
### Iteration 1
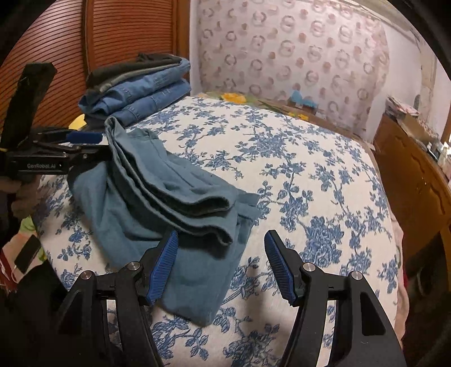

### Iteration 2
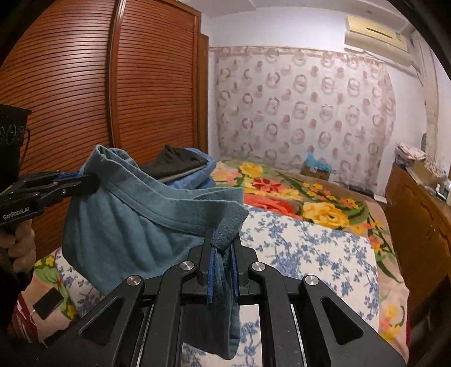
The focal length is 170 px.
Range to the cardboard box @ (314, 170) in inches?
65.9 in
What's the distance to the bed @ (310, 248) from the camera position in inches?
13.0 in
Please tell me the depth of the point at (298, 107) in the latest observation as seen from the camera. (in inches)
66.8 in
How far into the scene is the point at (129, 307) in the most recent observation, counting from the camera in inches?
1.9 in
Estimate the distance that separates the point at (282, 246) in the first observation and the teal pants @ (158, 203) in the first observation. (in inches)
4.0 in
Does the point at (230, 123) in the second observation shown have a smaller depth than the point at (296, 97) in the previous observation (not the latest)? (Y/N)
N
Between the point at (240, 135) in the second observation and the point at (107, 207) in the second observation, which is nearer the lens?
the point at (107, 207) in the second observation
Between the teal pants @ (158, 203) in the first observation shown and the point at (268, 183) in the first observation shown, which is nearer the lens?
the teal pants @ (158, 203) in the first observation shown
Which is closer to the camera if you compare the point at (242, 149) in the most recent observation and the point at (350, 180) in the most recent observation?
the point at (350, 180) in the most recent observation
